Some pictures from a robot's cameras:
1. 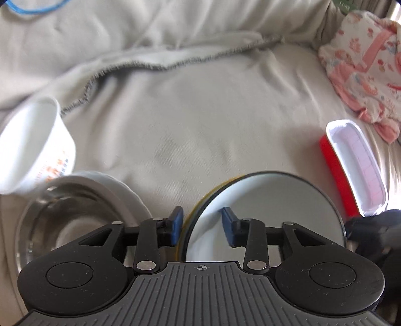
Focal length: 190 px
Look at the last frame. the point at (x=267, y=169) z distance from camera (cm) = 23.7
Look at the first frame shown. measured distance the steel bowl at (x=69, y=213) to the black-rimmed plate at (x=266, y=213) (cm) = 19.8
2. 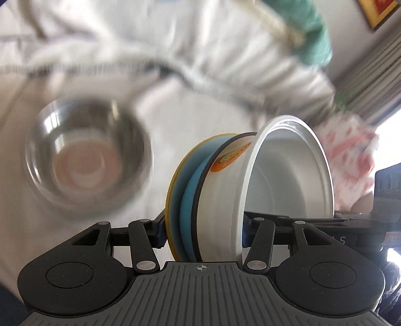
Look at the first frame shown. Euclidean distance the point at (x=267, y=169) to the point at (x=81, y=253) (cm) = 22.7
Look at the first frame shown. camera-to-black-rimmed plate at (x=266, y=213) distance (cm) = 14.5
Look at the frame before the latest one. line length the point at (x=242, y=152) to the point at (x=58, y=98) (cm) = 34.8
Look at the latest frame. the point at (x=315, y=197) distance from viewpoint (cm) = 15.4
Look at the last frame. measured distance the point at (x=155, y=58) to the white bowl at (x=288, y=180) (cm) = 45.2
